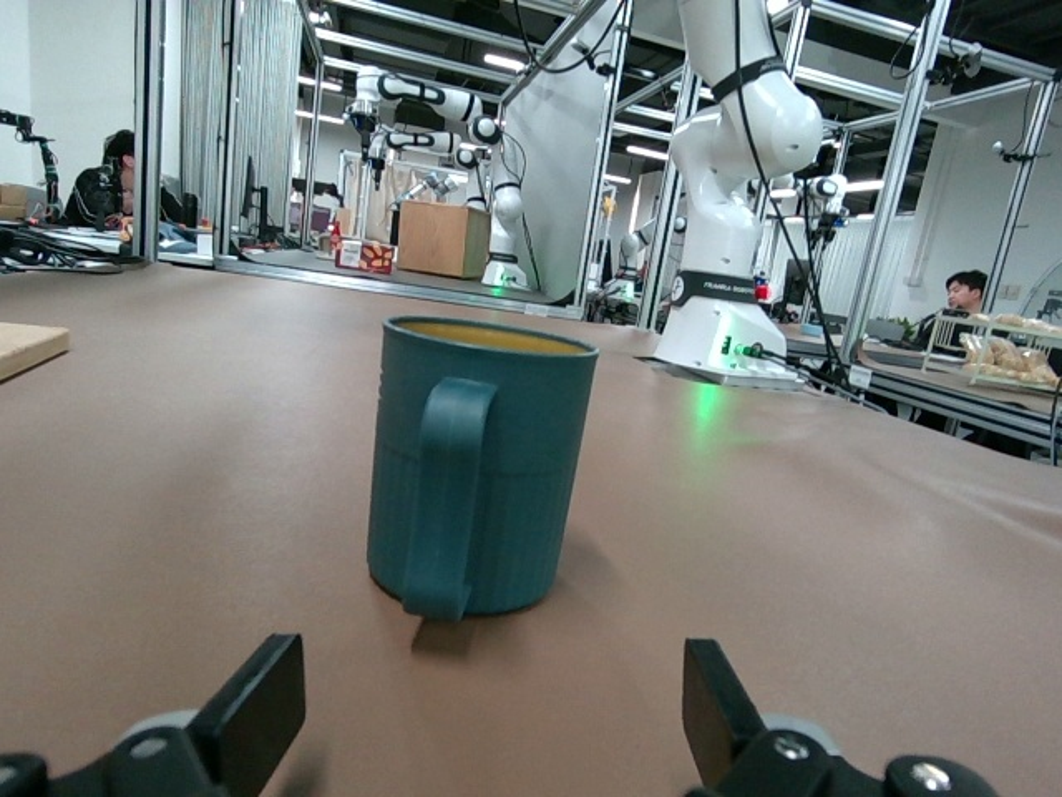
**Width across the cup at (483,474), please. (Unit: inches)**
3.0

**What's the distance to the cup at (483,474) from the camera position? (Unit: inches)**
8.7

